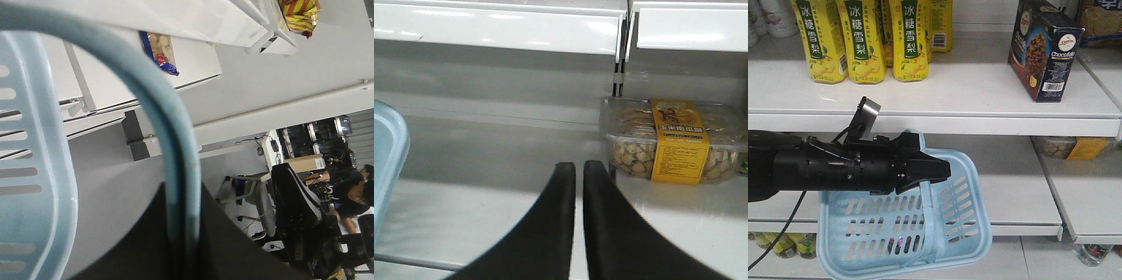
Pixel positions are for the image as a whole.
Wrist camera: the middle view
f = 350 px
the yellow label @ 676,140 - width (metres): 0.071
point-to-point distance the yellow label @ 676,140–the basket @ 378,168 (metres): 0.375
